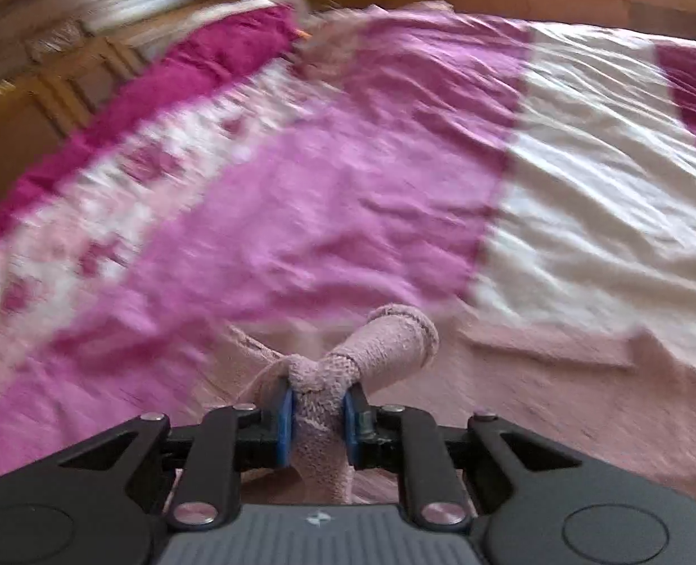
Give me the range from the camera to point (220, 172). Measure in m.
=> 0.641 m
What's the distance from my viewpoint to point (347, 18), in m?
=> 0.973 m
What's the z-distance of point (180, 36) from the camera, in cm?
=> 92.7 cm
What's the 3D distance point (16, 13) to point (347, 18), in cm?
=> 94.3 cm
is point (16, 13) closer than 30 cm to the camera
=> no
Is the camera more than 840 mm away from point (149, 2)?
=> yes
